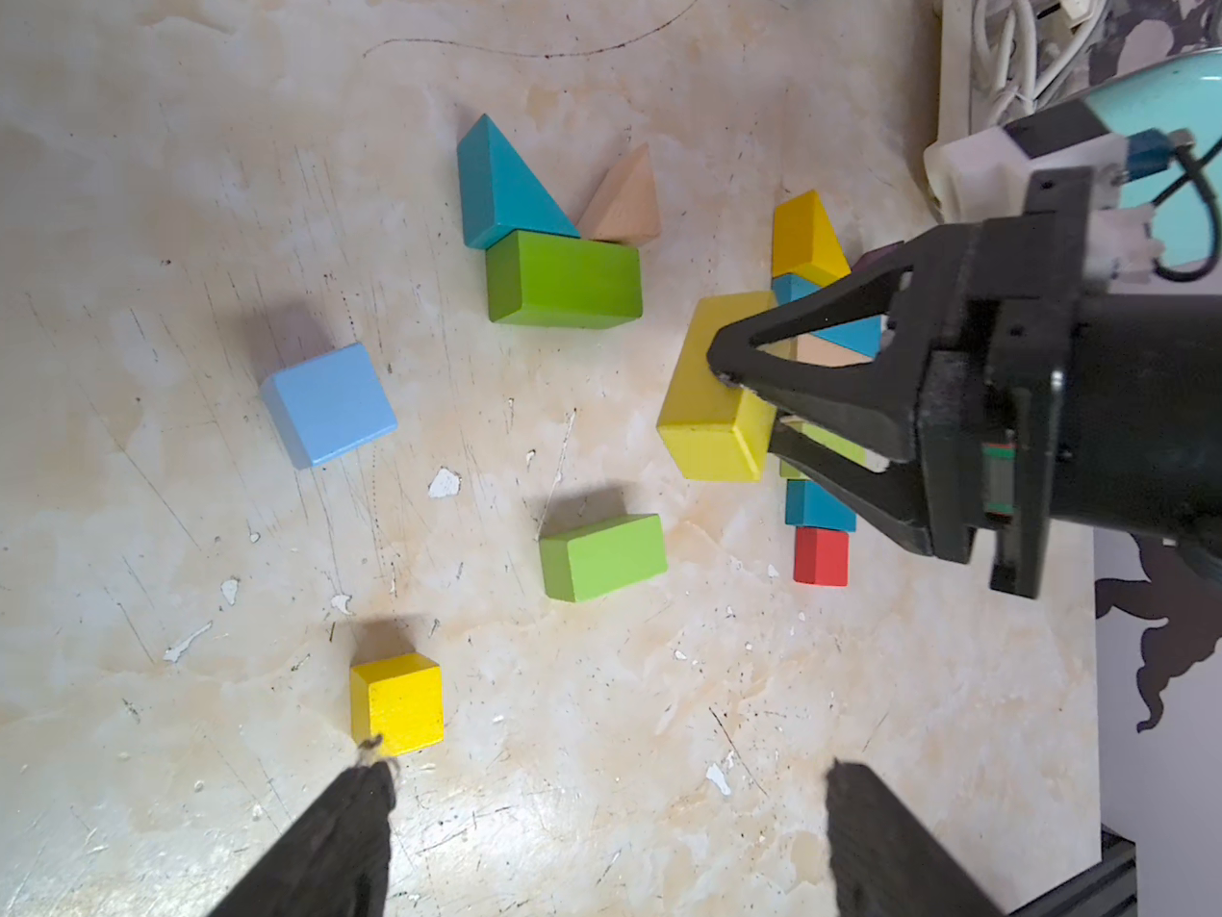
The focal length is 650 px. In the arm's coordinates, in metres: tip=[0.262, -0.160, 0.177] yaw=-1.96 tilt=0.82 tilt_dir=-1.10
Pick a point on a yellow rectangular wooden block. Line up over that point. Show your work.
Yellow rectangular wooden block: at (394, 686)
Where the gripper would land: (329, 641)
Offset right in the picture ≈ 0.016 m
Offset up in the picture ≈ -0.013 m
Picture right, in the arm's axes = (cos(yaw), sin(yaw)) = (cos(-1.96), sin(-1.96)) = (-0.379, -0.925)
Picture up, in the arm's axes = (-sin(yaw), cos(yaw)) = (0.925, -0.379)
Move = offset right × picture right + offset up × picture up = 0.016 × (-0.379, -0.925) + (-0.013) × (0.925, -0.379) = (-0.018, -0.010) m
Target = tip + move = (0.262, -0.160) + (-0.018, -0.010) = (0.244, -0.170) m
Distance to move = √((-0.018)² + (-0.010)²) = 0.021 m
Lined up to begin with (within 0.02 m)? 0.021 ≥ 0.02, so no
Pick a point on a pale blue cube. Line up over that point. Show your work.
Pale blue cube: at (323, 397)
Where the gripper would land: (329, 641)
Offset right in the picture ≈ -0.012 m
Offset up in the picture ≈ 0.076 m
Picture right, in the arm's axes = (cos(yaw), sin(yaw)) = (cos(-1.96), sin(-1.96)) = (-0.379, -0.925)
Picture up, in the arm's axes = (-sin(yaw), cos(yaw)) = (0.925, -0.379)
Move = offset right × picture right + offset up × picture up = -0.012 × (-0.379, -0.925) + 0.076 × (0.925, -0.379) = (0.075, -0.018) m
Target = tip + move = (0.262, -0.160) + (0.075, -0.018) = (0.337, -0.178) m
Distance to move = √(0.075² + (-0.018)²) = 0.077 m
Lined up to begin with (within 0.02 m)? 0.077 ≥ 0.02, so no
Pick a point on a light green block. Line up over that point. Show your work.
Light green block: at (599, 557)
Where the gripper would land: (329, 641)
Offset right in the picture ≈ 0.101 m
Offset up in the picture ≈ 0.025 m
Picture right, in the arm's axes = (cos(yaw), sin(yaw)) = (cos(-1.96), sin(-1.96)) = (-0.379, -0.925)
Picture up, in the arm's axes = (-sin(yaw), cos(yaw)) = (0.925, -0.379)
Move = offset right × picture right + offset up × picture up = 0.101 × (-0.379, -0.925) + 0.025 × (0.925, -0.379) = (-0.015, -0.103) m
Target = tip + move = (0.262, -0.160) + (-0.015, -0.103) = (0.247, -0.263) m
Distance to move = √((-0.015)² + (-0.103)²) = 0.104 m
Lined up to begin with (within 0.02 m)? 0.104 ≥ 0.02, so no
